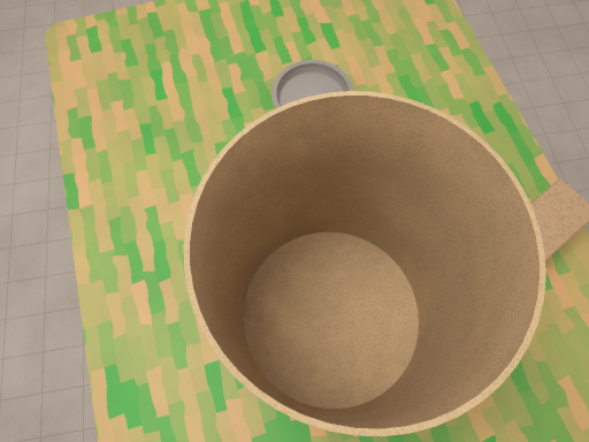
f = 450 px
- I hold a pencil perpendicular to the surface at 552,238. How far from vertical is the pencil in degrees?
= 0
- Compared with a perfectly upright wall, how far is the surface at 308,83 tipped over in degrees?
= 90
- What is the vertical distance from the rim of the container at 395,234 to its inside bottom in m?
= 0.161
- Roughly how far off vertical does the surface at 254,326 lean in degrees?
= 90
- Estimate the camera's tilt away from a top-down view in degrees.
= 22
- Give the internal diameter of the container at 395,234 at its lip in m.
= 0.131
